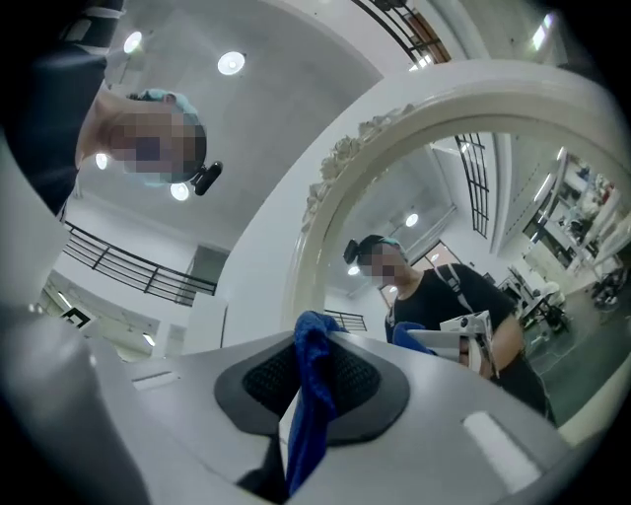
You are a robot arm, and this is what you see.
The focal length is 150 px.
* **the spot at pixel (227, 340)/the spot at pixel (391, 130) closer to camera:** the spot at pixel (391, 130)
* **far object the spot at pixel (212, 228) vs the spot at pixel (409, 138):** the spot at pixel (212, 228)
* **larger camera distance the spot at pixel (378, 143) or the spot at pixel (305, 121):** the spot at pixel (305, 121)
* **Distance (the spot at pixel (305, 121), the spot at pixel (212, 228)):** 370 centimeters
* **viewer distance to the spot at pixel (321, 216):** 28 centimeters
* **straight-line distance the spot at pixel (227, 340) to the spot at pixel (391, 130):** 116 centimeters
